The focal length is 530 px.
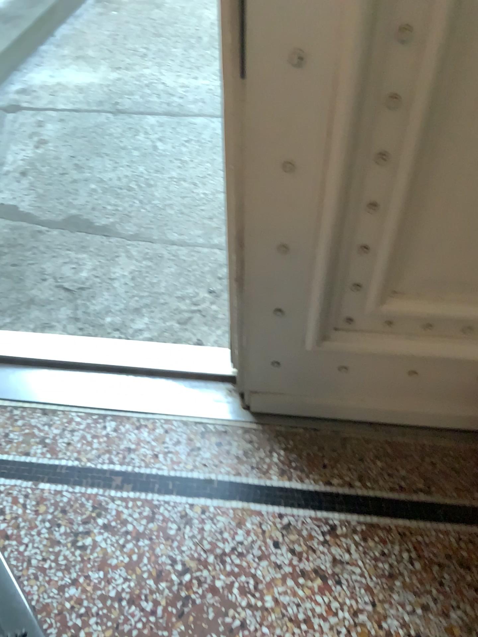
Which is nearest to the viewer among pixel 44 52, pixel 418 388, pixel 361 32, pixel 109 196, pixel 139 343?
pixel 361 32

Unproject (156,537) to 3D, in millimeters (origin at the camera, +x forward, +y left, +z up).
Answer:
(1299, 198, -551)

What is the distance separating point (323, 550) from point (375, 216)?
0.79m

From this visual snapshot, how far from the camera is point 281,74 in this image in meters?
0.87

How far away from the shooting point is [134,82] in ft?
10.6

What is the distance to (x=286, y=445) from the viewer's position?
1468mm

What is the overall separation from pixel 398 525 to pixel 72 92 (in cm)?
293

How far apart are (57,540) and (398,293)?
998 millimetres

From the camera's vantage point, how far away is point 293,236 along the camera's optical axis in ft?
3.60

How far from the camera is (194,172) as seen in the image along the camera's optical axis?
2496 mm

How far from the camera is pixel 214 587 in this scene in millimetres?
1220

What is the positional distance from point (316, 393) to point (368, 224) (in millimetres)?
551

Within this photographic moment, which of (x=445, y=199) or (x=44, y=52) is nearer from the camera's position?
(x=445, y=199)

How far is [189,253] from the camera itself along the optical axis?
2.06 m

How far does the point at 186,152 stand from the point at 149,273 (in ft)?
3.02

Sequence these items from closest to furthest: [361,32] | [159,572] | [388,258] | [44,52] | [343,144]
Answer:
[361,32] → [343,144] → [388,258] → [159,572] → [44,52]

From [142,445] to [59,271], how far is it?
85 cm

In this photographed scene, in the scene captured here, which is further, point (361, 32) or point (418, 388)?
point (418, 388)

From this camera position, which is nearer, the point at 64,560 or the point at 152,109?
the point at 64,560

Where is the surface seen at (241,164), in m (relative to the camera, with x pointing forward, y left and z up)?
(1.03, -0.01, 0.29)

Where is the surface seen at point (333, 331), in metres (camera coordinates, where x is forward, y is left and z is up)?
(1.26, -0.23, -0.05)

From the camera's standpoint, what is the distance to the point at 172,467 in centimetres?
143

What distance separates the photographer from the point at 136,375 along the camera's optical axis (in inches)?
64.4
